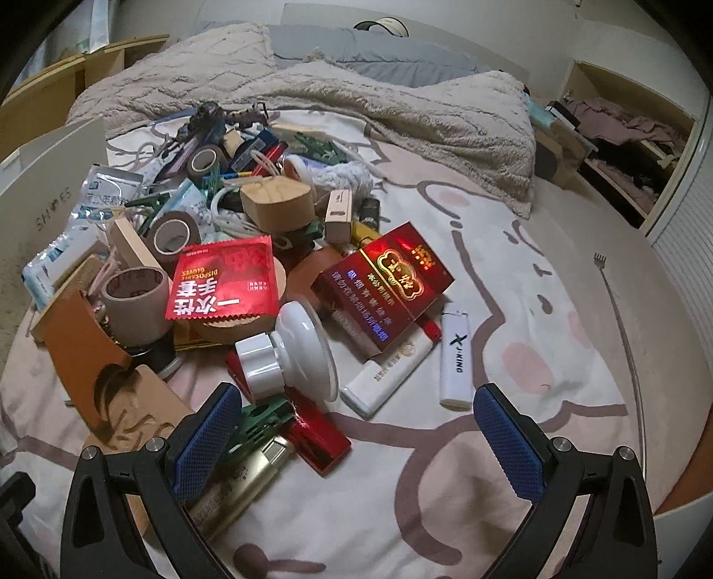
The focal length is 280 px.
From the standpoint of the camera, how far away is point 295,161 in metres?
0.195

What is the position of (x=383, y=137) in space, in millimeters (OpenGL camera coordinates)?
(42, 286, -402)

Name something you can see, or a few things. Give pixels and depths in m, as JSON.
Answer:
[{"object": "white lighter", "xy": [456, 359], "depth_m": 0.163}, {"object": "white knob", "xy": [285, 359], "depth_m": 0.114}]

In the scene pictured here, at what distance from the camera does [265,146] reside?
24.8 cm

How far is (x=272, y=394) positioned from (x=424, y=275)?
0.120 meters

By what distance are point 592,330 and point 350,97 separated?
0.515m

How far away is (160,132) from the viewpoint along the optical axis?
1.110ft

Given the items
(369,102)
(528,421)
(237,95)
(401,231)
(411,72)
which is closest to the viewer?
(528,421)

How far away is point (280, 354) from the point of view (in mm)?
114

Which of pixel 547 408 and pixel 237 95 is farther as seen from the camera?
pixel 237 95

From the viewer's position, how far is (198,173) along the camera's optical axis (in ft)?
0.728

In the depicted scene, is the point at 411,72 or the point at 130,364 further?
the point at 411,72

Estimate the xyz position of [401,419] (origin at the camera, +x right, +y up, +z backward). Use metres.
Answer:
(0.023, -0.061, -0.140)

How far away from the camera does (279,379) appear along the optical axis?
112 mm

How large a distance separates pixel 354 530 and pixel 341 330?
0.381ft

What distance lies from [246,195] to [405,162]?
271 millimetres

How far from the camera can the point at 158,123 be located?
1.204 feet

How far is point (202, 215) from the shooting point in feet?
0.611
